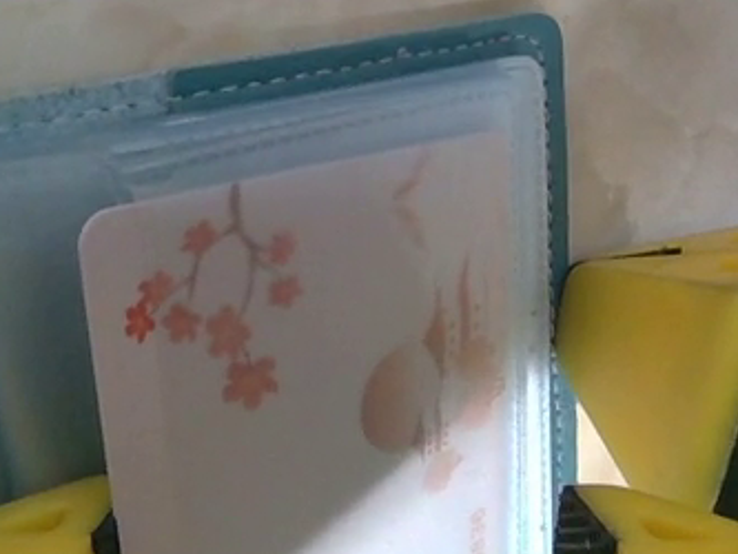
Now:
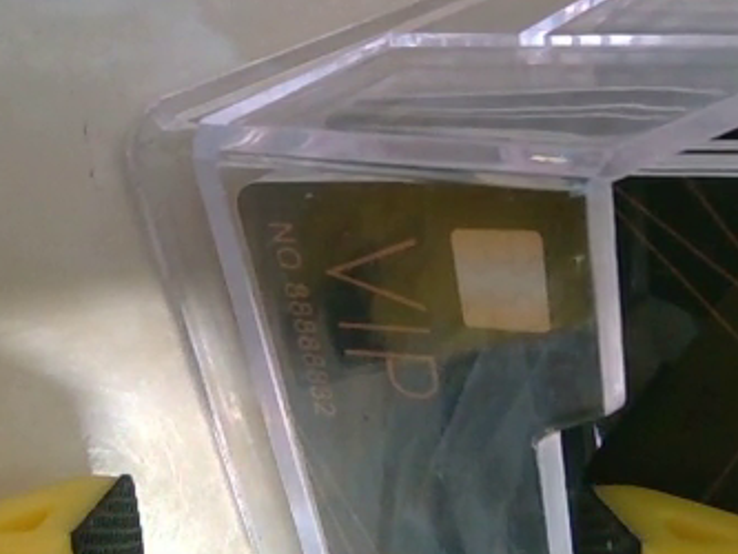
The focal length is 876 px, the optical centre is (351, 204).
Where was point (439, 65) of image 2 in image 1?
out of view
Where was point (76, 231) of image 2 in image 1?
out of view
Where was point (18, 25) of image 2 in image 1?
out of view
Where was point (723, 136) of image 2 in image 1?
out of view
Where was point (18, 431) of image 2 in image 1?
out of view
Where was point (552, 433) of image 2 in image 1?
moved
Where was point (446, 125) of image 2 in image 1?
out of view
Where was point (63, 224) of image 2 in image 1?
out of view
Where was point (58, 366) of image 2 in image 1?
out of view
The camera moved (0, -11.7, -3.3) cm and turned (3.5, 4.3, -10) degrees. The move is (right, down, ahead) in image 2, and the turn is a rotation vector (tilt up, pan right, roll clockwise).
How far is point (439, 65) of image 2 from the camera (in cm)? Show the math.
Same point in image 1: out of view, so can't triangulate
Estimated depth ≈ 9.8 cm
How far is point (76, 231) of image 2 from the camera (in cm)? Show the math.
Same point in image 1: out of view, so can't triangulate
Estimated depth ≈ 8.9 cm
